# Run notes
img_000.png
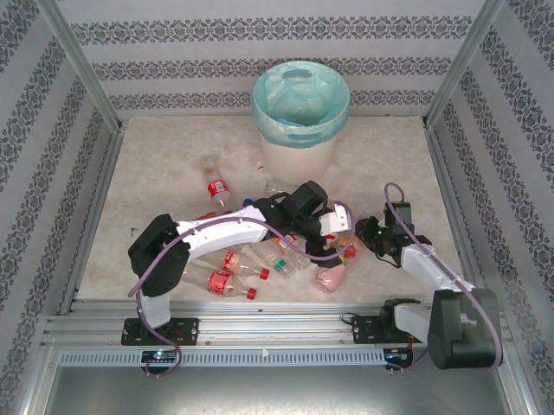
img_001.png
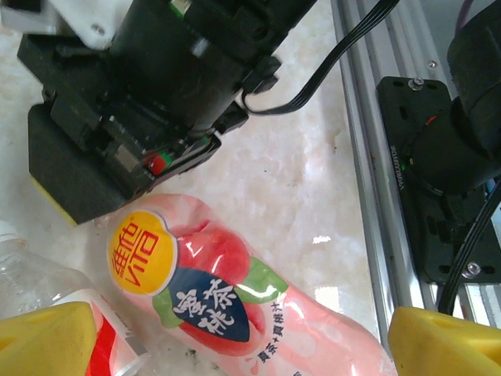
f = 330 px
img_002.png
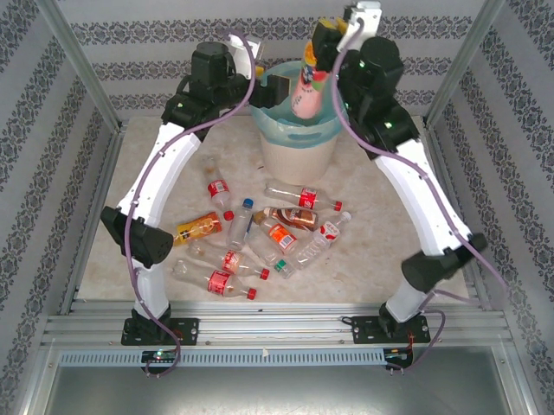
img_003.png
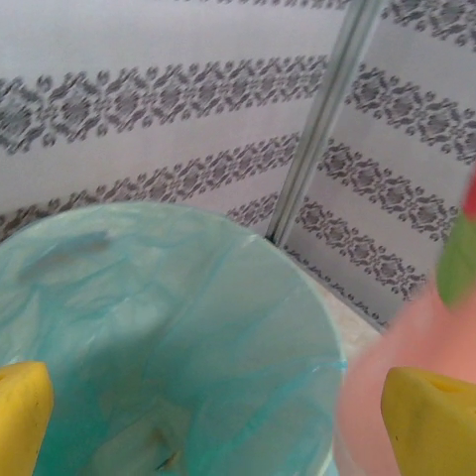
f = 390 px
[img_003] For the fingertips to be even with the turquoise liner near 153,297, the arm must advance 0.27 m.
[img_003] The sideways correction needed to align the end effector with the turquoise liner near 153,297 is 0.07 m to the left.
